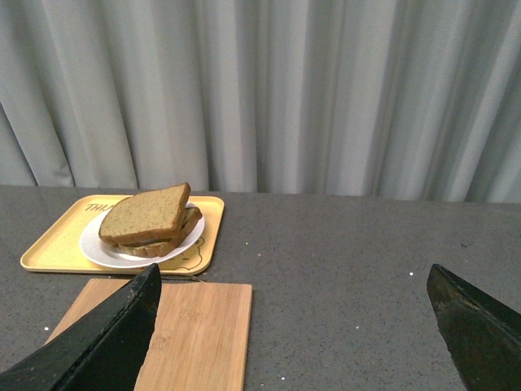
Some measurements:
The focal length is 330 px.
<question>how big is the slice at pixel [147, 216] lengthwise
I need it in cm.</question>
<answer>about 14.3 cm</answer>
